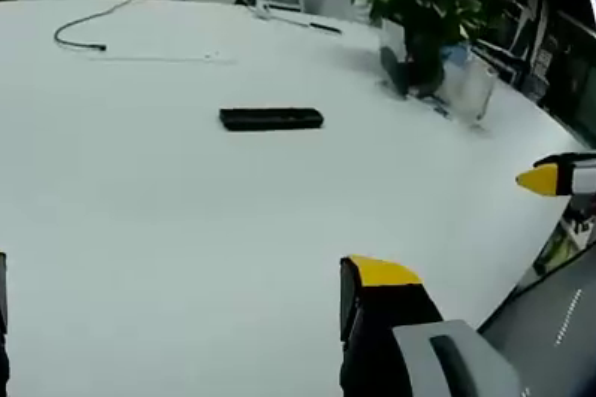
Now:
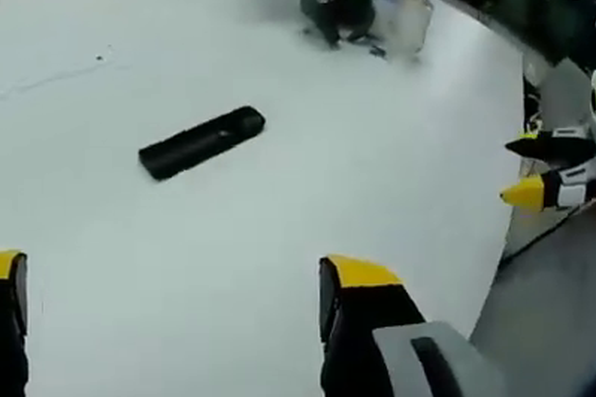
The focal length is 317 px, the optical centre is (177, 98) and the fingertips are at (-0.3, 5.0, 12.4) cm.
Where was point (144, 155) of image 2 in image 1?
[223, 113]
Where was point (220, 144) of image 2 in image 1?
[285, 124]
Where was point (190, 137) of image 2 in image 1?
[263, 113]
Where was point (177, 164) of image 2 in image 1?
[249, 125]
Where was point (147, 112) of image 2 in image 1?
[233, 93]
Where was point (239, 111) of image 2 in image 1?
[306, 109]
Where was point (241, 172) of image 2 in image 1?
[295, 146]
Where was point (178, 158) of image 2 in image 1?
[251, 122]
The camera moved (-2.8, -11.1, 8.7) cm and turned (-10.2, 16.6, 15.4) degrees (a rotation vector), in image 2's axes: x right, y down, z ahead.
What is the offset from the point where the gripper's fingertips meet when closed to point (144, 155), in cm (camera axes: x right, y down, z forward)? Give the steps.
Match in image 1: (223, 113)
Lens distortion: small
With the camera's turn undone = (223, 113) rotated by (10.2, -16.6, -15.4) degrees = (126, 56)
Shift in y = 56 - 155 = -99 px
Pixels from centre = 56 - 98 = -42 px
Depth = (focal length * move down - pixels from centre * move ahead) / shift = (317 * (-11.1) - (-42) * 8.7) / (-99) = (-3518.7 - (-365.4)) / (-99) = -3153.3 / (-99) = 31.9 cm
Right of the camera = (x - centre x) * depth / focal length = (144 - 177) * 31.9 / 317 = -3.3 cm
Down from the camera = (y - centre y) * depth / focal length = (155 - 98) * 31.9 / 317 = 5.7 cm
Offset = (right, down, depth) - fingertips = (-3.3, 5.7, 31.9) - (-0.3, 5.0, 12.4) = (-3.0, 0.7, 19.5) cm
If I closed now, would that point be between the fingertips? no
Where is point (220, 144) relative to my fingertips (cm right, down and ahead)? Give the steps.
Match in image 1: (285, 124)
Lens distortion: small
With the camera's turn undone = (285, 124) rotated by (10.2, -16.6, -15.4) degrees = (186, 51)
Shift in y = 51 - 144 = -93 px
Pixels from centre = 51 - 98 = -47 px
Depth = (focal length * move down - pixels from centre * move ahead) / shift = (317 * (-11.1) - (-47) * 8.7) / (-93) = (-3518.7 - (-408.9)) / (-93) = -3109.8 / (-93) = 33.4 cm
Right of the camera = (x - centre x) * depth / focal length = (220 - 177) * 33.4 / 317 = 4.5 cm
Down from the camera = (y - centre y) * depth / focal length = (144 - 98) * 33.4 / 317 = 4.8 cm
Offset = (right, down, depth) - fingertips = (4.5, 4.8, 33.4) - (-0.3, 5.0, 12.4) = (4.8, -0.2, 21.0) cm
If I closed now, would that point be between the fingertips? no
